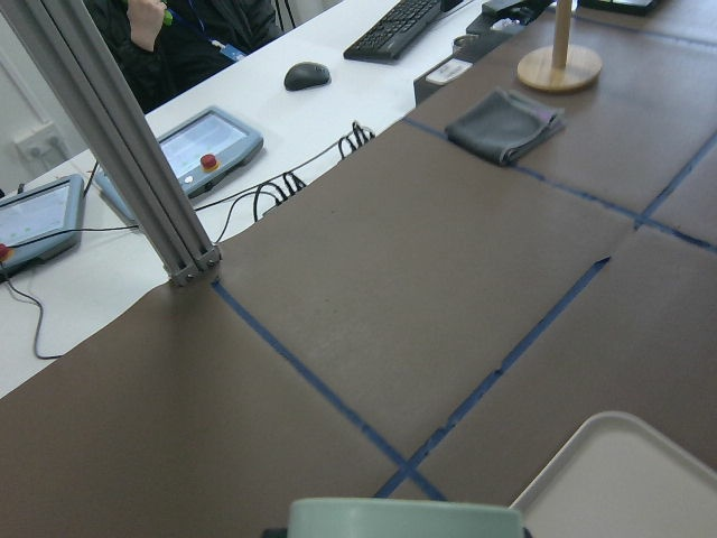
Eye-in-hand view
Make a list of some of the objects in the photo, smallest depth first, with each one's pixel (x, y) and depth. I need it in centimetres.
- beige plastic tray: [616, 475]; 42.9 cm
- gray cloth: [504, 126]; 81.7 cm
- wooden paper towel holder: [562, 66]; 87.6 cm
- teach pendant tablet: [38, 224]; 91.7 cm
- teach pendant tablet: [206, 146]; 106.3 cm
- black computer mouse: [308, 74]; 118.8 cm
- black keyboard: [389, 37]; 126.4 cm

